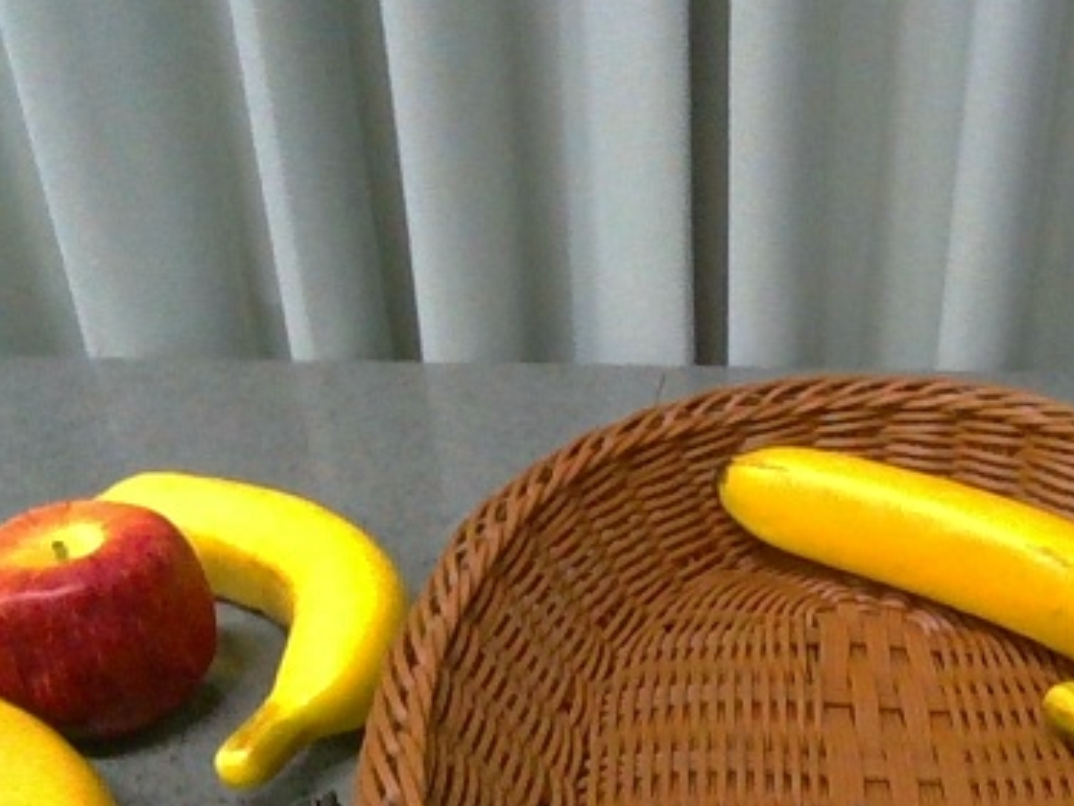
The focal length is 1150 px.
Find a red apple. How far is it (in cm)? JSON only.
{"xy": [84, 591], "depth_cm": 33.3}
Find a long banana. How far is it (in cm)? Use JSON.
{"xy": [289, 559], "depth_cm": 38.8}
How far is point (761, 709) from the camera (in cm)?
35.6
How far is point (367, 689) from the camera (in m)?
0.35
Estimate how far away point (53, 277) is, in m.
0.70
